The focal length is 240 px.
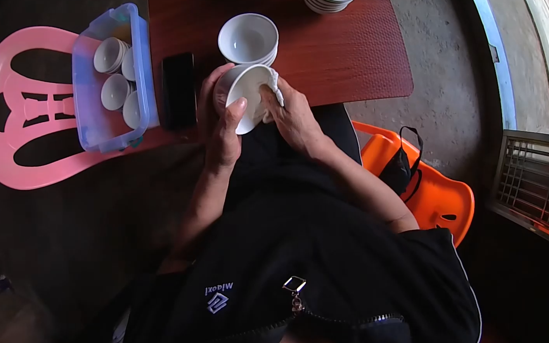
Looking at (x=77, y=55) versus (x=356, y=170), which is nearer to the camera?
(x=356, y=170)

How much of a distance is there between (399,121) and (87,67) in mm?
1208

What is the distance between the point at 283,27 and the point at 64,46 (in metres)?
0.575

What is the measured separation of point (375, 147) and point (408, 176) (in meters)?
0.149

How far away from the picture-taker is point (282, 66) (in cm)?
44.9

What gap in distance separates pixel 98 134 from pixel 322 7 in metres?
0.589

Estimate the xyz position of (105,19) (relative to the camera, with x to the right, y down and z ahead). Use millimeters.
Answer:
(-405, -373, 383)

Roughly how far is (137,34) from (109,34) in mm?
183

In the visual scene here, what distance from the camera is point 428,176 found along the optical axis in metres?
0.723

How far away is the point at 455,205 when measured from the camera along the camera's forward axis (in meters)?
0.589

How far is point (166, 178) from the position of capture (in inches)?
34.82

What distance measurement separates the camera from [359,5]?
1.359ft

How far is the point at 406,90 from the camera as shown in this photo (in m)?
0.452

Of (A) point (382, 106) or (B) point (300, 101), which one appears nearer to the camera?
(B) point (300, 101)

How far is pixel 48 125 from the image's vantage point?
1.382 feet

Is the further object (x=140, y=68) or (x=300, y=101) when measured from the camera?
(x=140, y=68)

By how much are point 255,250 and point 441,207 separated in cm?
68.9

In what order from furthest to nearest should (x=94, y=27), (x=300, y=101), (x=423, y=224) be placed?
(x=423, y=224) > (x=94, y=27) > (x=300, y=101)

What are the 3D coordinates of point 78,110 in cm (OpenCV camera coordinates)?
(-47.7, -15.0, 42.3)

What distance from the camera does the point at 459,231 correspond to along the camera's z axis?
548mm

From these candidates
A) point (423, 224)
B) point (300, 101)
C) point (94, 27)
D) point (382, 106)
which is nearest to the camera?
point (300, 101)

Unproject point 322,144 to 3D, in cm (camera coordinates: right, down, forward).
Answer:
(6.8, -3.8, 33.2)

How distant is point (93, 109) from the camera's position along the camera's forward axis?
1.528 feet
